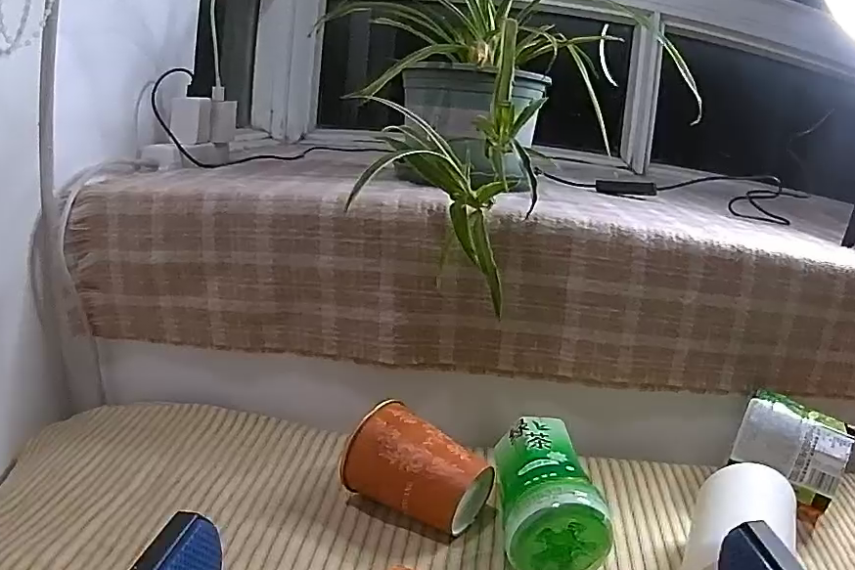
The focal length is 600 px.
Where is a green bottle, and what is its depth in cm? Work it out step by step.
Location: (552, 507)
Edge pixels: (500, 506), (599, 493)
Apparent size = √((599 - 500)² + (506 - 493)²) = 100 px
Real size ≈ 5.9 cm
Depth = focal length · real size / apparent size = 600 · 5.9 / 100 = 35.4 cm
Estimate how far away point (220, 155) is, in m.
0.63
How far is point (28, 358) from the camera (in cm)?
43.6
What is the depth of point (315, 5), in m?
1.01
